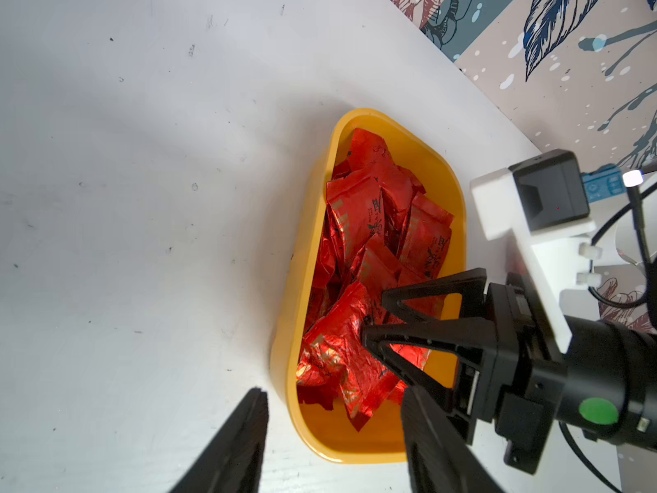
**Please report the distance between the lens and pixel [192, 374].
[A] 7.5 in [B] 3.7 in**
[A] 7.5 in

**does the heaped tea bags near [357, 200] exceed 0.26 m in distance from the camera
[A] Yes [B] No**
[B] No

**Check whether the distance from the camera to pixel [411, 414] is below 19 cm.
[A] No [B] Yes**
[B] Yes

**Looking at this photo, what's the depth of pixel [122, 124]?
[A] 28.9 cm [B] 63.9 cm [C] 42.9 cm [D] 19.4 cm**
[D] 19.4 cm

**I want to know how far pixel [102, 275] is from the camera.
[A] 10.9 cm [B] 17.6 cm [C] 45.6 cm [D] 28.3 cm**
[B] 17.6 cm

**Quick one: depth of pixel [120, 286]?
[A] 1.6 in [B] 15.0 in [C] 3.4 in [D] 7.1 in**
[D] 7.1 in

